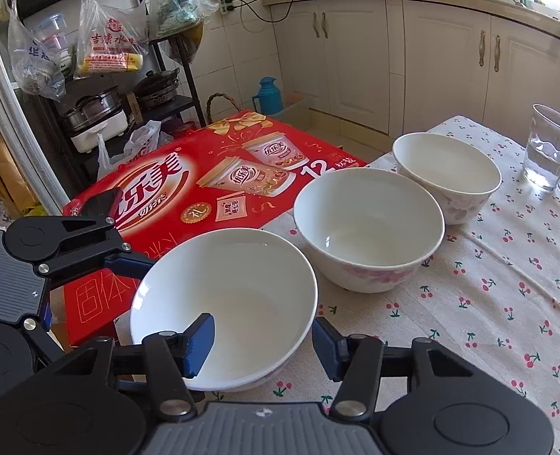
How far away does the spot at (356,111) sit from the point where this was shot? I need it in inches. 56.2 inches
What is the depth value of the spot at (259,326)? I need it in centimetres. 16.8 centimetres
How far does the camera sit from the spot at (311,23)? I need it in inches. 50.3 inches
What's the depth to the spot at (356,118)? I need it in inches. 57.4 inches
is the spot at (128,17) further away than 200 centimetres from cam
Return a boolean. False
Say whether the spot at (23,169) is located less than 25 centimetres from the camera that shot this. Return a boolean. False
